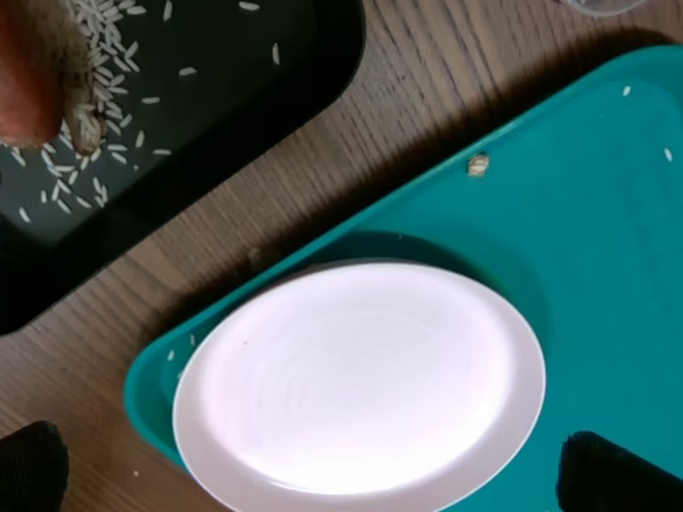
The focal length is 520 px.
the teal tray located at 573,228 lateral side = right
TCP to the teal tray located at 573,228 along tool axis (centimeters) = 15
